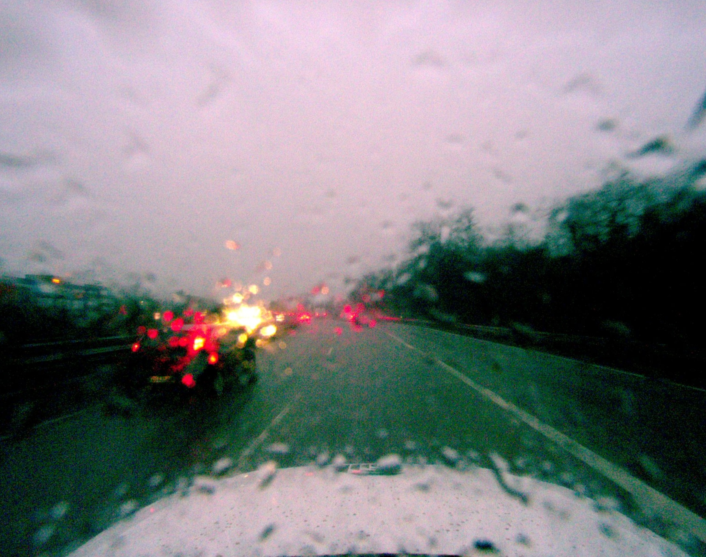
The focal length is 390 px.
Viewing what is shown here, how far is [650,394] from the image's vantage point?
7.01 meters

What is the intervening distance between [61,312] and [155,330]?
3415cm

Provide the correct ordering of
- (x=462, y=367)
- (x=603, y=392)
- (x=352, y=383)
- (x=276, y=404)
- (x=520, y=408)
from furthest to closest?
(x=462, y=367) → (x=352, y=383) → (x=603, y=392) → (x=276, y=404) → (x=520, y=408)

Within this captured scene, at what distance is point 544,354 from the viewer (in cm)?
1421

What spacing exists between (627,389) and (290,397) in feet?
21.7

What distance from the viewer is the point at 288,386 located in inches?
340

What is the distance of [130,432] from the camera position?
215 inches

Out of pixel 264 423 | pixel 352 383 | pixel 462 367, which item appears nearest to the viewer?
pixel 264 423

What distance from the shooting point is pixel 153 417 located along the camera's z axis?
224 inches

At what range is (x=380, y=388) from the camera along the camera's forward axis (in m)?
8.01

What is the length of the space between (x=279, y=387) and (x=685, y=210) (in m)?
15.7

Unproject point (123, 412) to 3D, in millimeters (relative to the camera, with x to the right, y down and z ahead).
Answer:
(-3263, 1896, 5598)

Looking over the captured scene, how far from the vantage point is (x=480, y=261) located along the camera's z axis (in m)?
35.2

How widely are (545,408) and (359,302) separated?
224 feet

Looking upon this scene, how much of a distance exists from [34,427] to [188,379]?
1.95 meters

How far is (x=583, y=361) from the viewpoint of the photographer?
1194cm

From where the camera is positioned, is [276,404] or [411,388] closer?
[276,404]

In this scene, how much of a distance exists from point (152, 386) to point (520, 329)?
26.4m

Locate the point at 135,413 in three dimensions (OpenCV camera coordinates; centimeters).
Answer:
(-311, 191, 562)

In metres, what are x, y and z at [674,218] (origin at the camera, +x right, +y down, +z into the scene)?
(11.62, -2.12, 14.14)

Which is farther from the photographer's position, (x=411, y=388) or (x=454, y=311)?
(x=454, y=311)

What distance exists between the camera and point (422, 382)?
28.7 feet

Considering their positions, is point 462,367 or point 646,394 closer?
point 646,394
